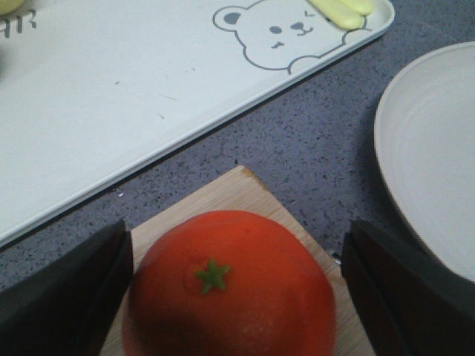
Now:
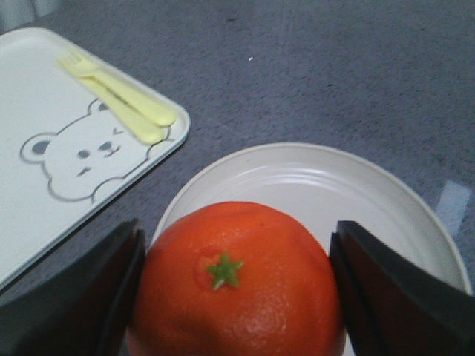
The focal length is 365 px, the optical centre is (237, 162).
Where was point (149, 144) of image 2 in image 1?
[345, 30]
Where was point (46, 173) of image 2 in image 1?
[240, 41]
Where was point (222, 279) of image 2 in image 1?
moved
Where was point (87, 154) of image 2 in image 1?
[279, 31]
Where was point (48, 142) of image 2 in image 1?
[239, 14]
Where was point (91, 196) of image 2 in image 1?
[287, 69]
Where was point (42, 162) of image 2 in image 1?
[235, 31]
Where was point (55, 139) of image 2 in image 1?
[245, 13]
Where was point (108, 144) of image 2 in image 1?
[300, 24]
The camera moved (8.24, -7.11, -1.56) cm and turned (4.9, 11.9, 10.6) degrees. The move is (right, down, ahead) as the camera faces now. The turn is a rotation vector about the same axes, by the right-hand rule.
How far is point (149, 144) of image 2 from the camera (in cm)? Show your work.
Same point in image 1: (345, 30)
Lens distortion: small
Without the rotation = (345, 30) rotated by (-4.9, -11.9, -10.6) degrees = (243, 58)
Shift in x = 243 − 149 = 94 px
Pixels from centre = 243 − 237 = 6 px
Depth = (focal length × move right − pixels from centre × move ahead) ÷ shift = (365 × 8.24 − 6 × (-1.56)) ÷ 94 = (3007.6 − (-9.36)) ÷ 94 = 3016.96 ÷ 94 = 32.1 cm
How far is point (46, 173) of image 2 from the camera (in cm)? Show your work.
Same point in image 1: (240, 41)
Lens distortion: small
Without the rotation = (240, 41) rotated by (-4.9, -11.9, -10.6) degrees = (145, 81)
Shift in x = 145 − 46 = 99 px
Pixels from centre = 145 − 237 = -92 px
Depth = (focal length × move right − pixels from centre × move ahead) ÷ shift = (365 × 8.24 − (-92) × (-1.56)) ÷ 99 = (3007.6 − 143.52) ÷ 99 = 2864.08 ÷ 99 = 28.9 cm
